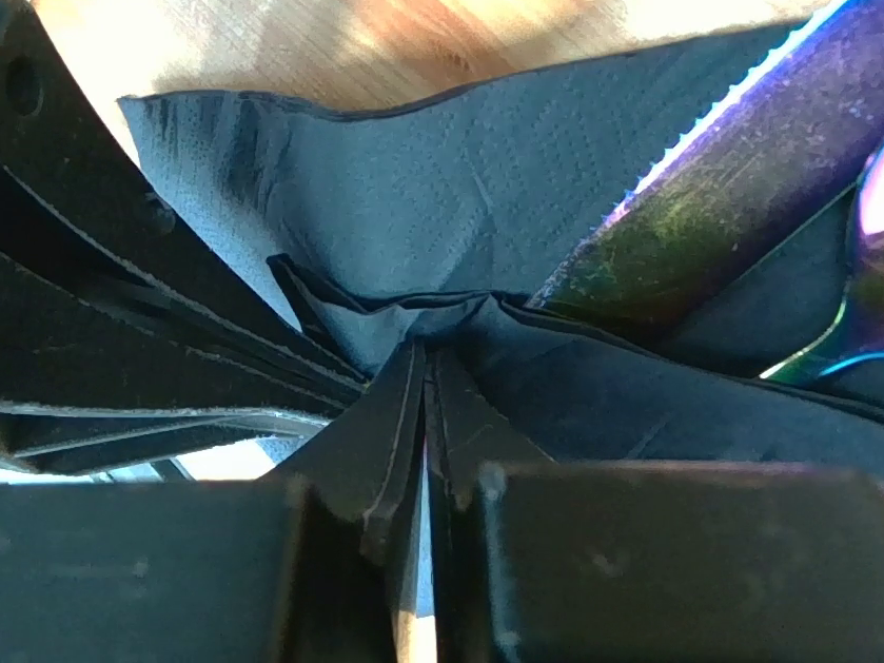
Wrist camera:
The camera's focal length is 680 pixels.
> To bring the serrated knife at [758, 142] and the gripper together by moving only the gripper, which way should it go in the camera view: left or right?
right
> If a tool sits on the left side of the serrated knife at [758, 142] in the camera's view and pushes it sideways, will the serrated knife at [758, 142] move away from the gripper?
yes
